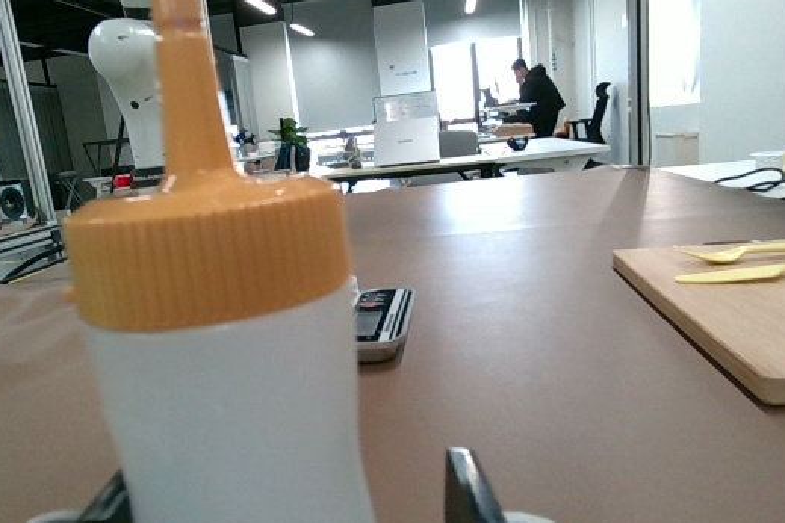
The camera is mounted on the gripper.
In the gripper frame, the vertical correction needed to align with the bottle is 6.2 cm up.
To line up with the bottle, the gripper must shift left.
